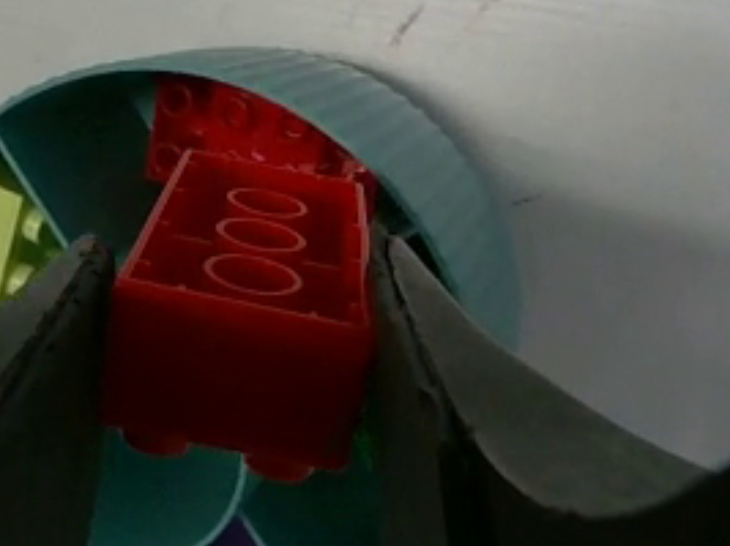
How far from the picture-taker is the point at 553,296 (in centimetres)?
31.6

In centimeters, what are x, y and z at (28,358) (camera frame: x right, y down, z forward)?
(-3.1, 0.8, 9.9)

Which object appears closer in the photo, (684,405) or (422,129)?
(422,129)

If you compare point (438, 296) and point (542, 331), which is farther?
point (542, 331)

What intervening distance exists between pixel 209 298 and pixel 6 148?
0.432 feet

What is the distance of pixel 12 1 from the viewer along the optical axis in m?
0.34

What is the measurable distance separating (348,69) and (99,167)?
0.231ft

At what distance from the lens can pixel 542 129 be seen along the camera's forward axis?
0.30 meters

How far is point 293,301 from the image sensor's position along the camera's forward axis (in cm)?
13.5

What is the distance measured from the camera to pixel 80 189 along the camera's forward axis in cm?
25.7

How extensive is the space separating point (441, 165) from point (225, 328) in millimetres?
142

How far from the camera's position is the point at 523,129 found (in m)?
0.30

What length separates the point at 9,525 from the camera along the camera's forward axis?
8.8cm

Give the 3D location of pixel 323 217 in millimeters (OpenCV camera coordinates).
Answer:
(-7, -9, 169)

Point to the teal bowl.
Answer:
(477, 263)

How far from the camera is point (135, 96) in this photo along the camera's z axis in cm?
28.9

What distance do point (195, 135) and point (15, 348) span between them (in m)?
0.18

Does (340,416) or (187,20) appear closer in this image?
(340,416)

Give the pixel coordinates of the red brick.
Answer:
[239,320]
